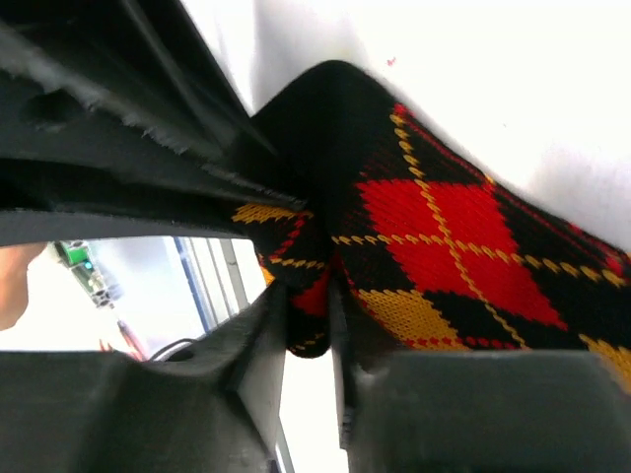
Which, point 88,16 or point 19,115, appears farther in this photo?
point 88,16

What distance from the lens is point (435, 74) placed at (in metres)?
0.100

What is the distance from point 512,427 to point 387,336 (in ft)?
0.191

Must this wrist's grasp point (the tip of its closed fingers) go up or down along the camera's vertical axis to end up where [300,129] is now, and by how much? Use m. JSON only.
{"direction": "up", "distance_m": 0.053}

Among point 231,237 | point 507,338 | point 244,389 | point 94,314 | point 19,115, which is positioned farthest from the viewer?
point 94,314

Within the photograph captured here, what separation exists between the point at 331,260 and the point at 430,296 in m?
0.037

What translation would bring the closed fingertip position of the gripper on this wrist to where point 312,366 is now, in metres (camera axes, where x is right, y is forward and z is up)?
(-0.001, 0.068, -0.055)

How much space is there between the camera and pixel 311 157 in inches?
4.97

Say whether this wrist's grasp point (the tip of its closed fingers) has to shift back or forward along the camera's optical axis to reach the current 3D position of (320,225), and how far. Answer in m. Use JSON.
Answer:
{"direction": "back", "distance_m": 0.021}

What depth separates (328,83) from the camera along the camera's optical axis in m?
0.118

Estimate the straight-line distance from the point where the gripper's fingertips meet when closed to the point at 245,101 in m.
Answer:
0.082

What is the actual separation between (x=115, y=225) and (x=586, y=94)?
0.110 metres

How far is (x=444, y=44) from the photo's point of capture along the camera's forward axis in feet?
0.313

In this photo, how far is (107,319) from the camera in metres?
0.740

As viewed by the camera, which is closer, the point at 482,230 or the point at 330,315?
the point at 482,230

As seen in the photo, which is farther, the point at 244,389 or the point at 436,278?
the point at 436,278

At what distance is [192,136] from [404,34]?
0.061m

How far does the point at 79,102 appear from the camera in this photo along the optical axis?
6.7 cm

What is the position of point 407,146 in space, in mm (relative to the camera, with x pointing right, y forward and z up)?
(23, 106, 24)

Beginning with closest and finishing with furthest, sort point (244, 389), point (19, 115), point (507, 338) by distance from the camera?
point (19, 115) < point (244, 389) < point (507, 338)

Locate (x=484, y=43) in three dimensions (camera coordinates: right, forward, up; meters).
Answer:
(0.037, 0.089, 0.044)

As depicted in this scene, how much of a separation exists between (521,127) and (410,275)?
0.049m

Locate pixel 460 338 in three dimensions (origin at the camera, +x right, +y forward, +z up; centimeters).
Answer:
(3.9, 11.1, -3.0)

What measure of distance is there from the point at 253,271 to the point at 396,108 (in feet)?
0.468

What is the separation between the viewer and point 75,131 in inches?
2.71

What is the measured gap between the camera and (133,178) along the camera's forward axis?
87 mm

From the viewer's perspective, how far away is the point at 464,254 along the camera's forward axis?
10.3 cm
